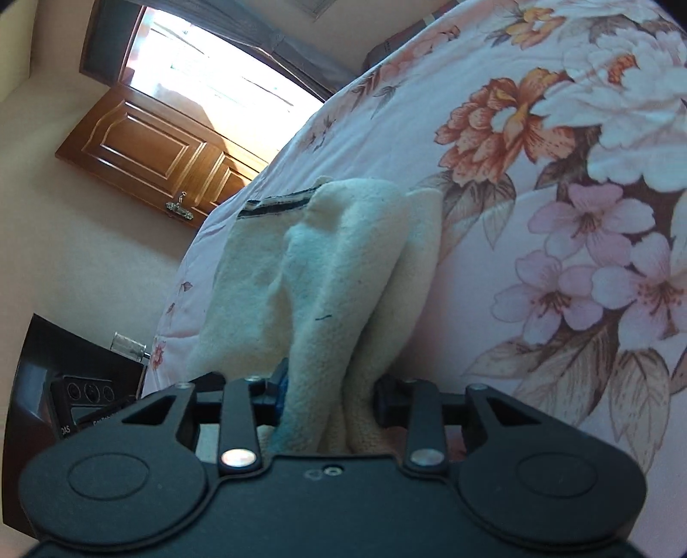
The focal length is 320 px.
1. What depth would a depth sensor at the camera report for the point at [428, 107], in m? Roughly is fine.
0.21
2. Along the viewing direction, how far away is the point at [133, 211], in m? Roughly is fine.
1.75
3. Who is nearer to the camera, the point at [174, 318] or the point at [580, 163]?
point at [580, 163]
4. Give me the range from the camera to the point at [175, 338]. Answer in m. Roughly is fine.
0.53
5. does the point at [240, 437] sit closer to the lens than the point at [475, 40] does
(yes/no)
Yes.
